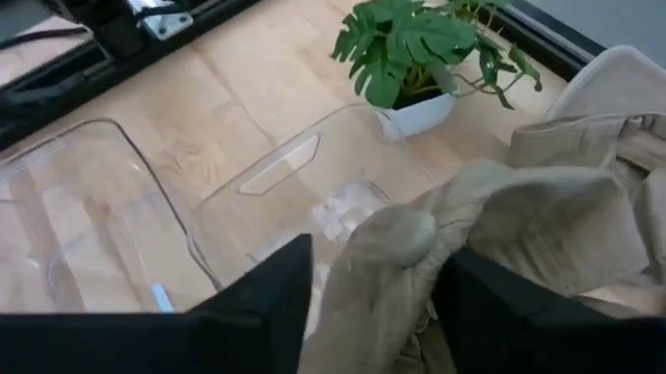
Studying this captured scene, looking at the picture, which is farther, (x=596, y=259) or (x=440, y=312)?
(x=596, y=259)

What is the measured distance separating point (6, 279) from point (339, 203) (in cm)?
33.9

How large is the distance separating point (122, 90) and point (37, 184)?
14.3 centimetres

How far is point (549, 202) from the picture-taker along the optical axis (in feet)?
0.373

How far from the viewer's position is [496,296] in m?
0.065

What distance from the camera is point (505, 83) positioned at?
0.371 meters

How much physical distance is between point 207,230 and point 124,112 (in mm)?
199

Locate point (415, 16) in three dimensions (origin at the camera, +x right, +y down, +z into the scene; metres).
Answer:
(0.061, -0.130, 0.249)

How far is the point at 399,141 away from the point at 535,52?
197mm

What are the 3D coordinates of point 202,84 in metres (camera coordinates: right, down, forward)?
(-0.163, -0.129, 0.410)

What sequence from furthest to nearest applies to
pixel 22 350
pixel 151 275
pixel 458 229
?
pixel 151 275 → pixel 458 229 → pixel 22 350

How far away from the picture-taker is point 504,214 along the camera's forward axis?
0.368 feet

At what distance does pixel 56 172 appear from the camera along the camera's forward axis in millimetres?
375

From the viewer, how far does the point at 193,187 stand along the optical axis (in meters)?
0.353

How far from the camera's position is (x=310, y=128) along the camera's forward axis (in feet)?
1.215

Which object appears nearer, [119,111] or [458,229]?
[458,229]

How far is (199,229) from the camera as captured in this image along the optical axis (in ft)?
1.093

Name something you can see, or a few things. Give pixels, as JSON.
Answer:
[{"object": "crown", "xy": [401, 238]}]
